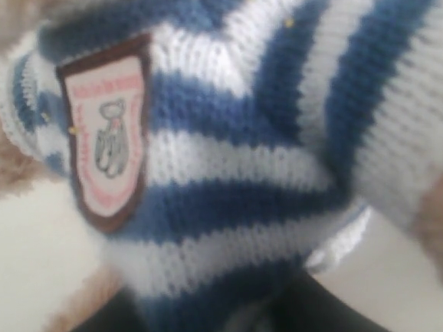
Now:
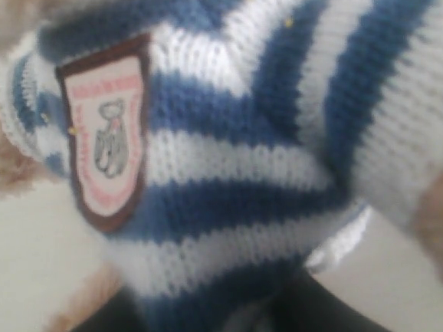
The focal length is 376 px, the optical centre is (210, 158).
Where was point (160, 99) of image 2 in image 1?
moved
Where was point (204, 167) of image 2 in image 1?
moved
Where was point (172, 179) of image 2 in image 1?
moved
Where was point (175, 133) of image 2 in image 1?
moved
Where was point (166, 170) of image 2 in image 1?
moved
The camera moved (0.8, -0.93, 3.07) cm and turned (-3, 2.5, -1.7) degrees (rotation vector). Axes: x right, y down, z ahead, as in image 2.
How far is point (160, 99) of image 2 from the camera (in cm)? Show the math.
Same point in image 1: it moved, so can't triangulate
Depth by eye: about 7.8 cm
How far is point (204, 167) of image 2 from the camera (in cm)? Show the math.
Same point in image 1: it moved, so can't triangulate
Depth by eye: about 7.9 cm
